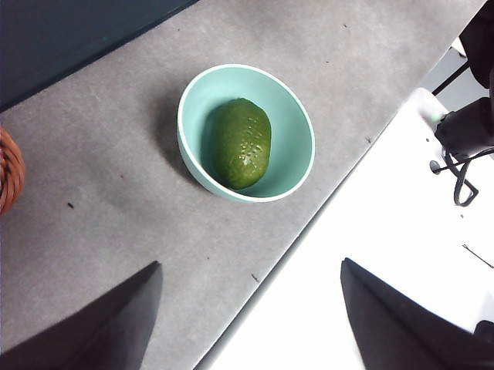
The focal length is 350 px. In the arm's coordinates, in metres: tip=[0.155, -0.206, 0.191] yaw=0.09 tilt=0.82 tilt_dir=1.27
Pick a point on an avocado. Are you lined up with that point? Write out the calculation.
Avocado: pixel (241, 143)
Spot straight below the gripper: (171, 302)
Offset right in the picture ≈ 0.037 m
Offset up in the picture ≈ 0.119 m
Picture right, in the arm's axes = (cos(yaw), sin(yaw)) = (cos(0.09), sin(0.09)) = (0.996, 0.090)
Picture up, in the arm's axes = (-sin(yaw), cos(yaw)) = (-0.090, 0.996)
Move = offset right * picture right + offset up * picture up = 0.037 * (0.996, 0.090) + 0.119 * (-0.090, 0.996) = (0.026, 0.122) m
Target = tip + move = (0.155, -0.206) + (0.026, 0.122) = (0.181, -0.084) m
Distance to move = sqrt(0.026^2 + 0.122^2) = 0.125 m
Lined up (within 0.02 m)? 0.125 >= 0.02, so no
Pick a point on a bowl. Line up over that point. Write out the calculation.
Bowl: pixel (290, 146)
Spot straight below the gripper: (171, 302)
Offset right in the picture ≈ 0.089 m
Offset up in the picture ≈ 0.135 m
Picture right, in the arm's axes = (cos(yaw), sin(yaw)) = (cos(0.09), sin(0.09)) = (0.996, 0.090)
Picture up, in the arm's axes = (-sin(yaw), cos(yaw)) = (-0.090, 0.996)
Move = offset right * picture right + offset up * picture up = 0.089 * (0.996, 0.090) + 0.135 * (-0.090, 0.996) = (0.076, 0.142) m
Target = tip + move = (0.155, -0.206) + (0.076, 0.142) = (0.231, -0.064) m
Distance to move = sqrt(0.076^2 + 0.142^2) = 0.161 m
Lined up before moving (within 0.02 m)? 0.161 >= 0.02, so no
